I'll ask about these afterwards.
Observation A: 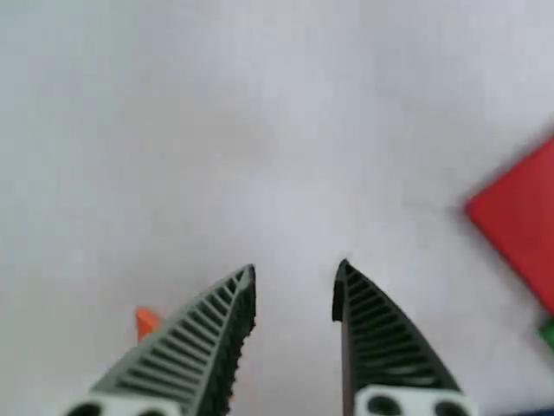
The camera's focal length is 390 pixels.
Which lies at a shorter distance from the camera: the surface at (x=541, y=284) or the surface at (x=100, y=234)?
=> The surface at (x=541, y=284).
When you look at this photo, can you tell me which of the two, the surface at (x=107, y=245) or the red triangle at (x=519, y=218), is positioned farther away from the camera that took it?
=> The surface at (x=107, y=245).
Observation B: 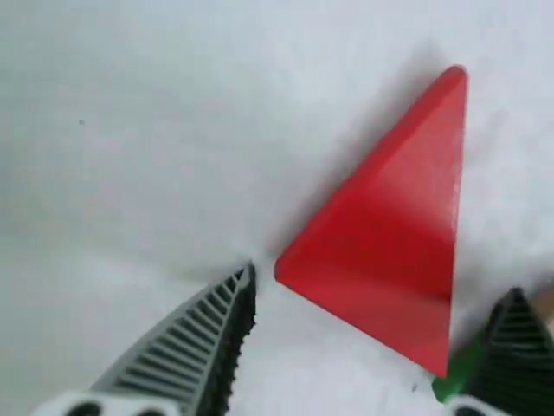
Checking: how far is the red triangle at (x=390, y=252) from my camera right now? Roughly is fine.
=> 0.11 m.
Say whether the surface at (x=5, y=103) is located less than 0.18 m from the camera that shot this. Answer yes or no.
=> Yes.
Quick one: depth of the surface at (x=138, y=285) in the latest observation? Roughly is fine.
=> 0.12 m.
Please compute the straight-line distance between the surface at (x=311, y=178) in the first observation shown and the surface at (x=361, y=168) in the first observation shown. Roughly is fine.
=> 0.03 m.
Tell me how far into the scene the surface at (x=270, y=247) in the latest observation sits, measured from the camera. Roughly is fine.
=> 0.12 m.
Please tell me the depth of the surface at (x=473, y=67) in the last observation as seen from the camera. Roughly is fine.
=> 0.10 m.
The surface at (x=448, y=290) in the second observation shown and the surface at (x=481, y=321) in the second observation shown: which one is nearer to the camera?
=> The surface at (x=448, y=290) in the second observation shown.
